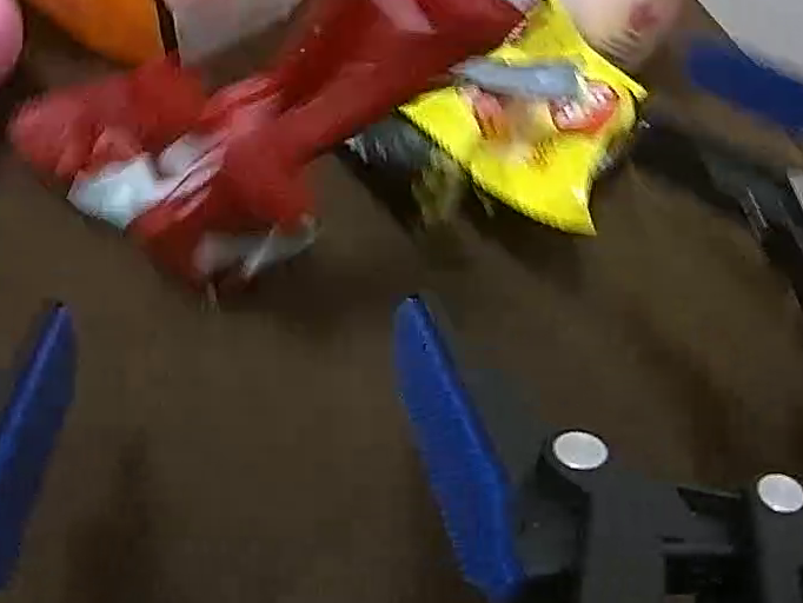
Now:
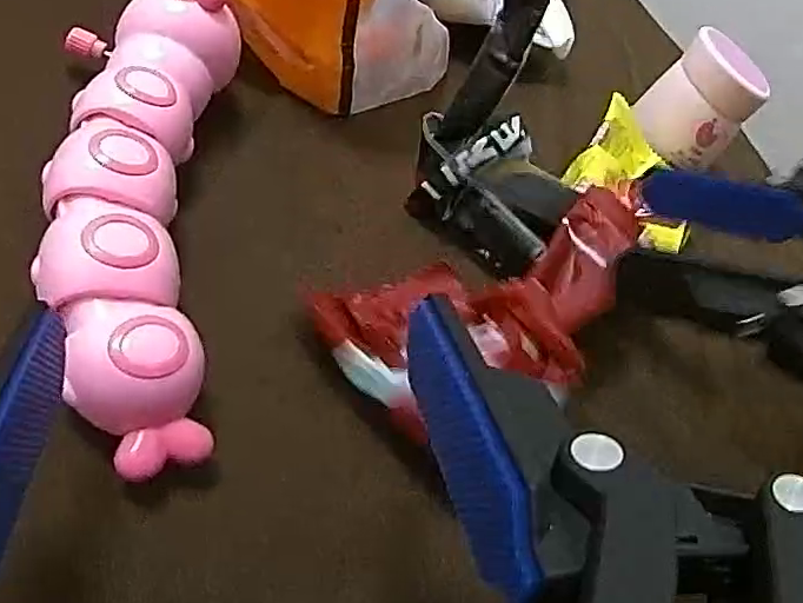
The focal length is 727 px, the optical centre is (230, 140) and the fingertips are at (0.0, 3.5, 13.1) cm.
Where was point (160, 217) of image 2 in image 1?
out of view
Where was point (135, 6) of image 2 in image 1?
out of view
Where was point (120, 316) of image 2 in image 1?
out of view
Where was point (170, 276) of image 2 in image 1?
out of view
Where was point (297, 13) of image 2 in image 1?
out of view
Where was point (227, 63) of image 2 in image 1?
[4, 46]
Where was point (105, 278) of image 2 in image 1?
out of view
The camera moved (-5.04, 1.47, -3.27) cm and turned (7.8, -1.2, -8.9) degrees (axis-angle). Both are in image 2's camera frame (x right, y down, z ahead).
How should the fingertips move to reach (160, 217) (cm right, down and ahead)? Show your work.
Same point in image 1: out of view, so can't triangulate
Depth: about 17.1 cm
Right of the camera = (x - centre x) * depth / focal length = (160 - 230) * 17.1 / 727 = -1.6 cm
Down from the camera = (y - centre y) * depth / focal length = (217 - 140) * 17.1 / 727 = 1.8 cm
Offset = (right, down, depth) - fingertips = (-1.6, 1.8, 17.1) - (0.0, 3.5, 13.1) = (-1.6, -1.7, 4.0) cm
Between the fingers? no
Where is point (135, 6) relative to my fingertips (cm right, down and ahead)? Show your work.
Same point in image 1: out of view, so can't triangulate
Depth: about 21.0 cm
Right of the camera = (x - centre x) * depth / focal length = (135 - 230) * 21.0 / 727 = -2.7 cm
Down from the camera = (y - centre y) * depth / focal length = (6 - 140) * 21.0 / 727 = -3.9 cm
Offset = (right, down, depth) - fingertips = (-2.7, -3.9, 21.0) - (0.0, 3.5, 13.1) = (-2.7, -7.4, 7.9) cm
Between the fingers? no
